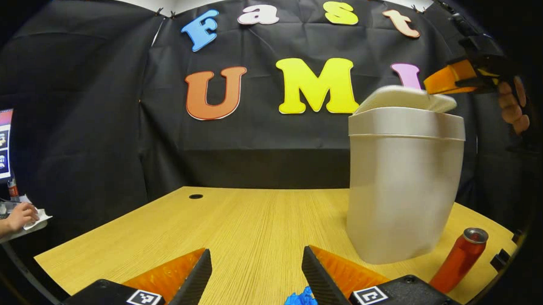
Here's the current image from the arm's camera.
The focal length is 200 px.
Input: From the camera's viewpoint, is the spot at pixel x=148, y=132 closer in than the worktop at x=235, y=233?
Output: No
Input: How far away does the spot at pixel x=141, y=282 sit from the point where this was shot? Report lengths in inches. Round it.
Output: I'd say 3 in.
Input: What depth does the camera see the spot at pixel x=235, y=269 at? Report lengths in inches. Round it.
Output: Looks like 10 in.
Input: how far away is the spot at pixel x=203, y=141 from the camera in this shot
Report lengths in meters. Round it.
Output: It's roughly 0.78 m from the lens.
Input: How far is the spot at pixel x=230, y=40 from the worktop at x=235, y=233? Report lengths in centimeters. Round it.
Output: It comes to 92 cm.
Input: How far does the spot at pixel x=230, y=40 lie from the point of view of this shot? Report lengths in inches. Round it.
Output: I'd say 31 in.
